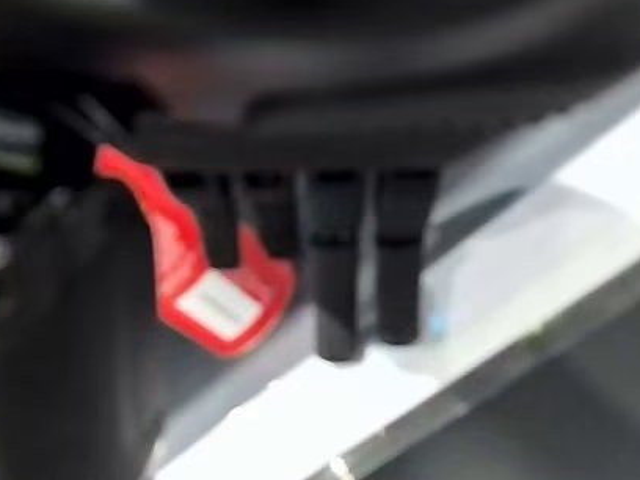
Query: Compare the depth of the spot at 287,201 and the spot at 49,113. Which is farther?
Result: the spot at 287,201
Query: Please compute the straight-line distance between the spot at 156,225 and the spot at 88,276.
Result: 13.5 centimetres
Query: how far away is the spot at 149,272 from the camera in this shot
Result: 8.6 centimetres
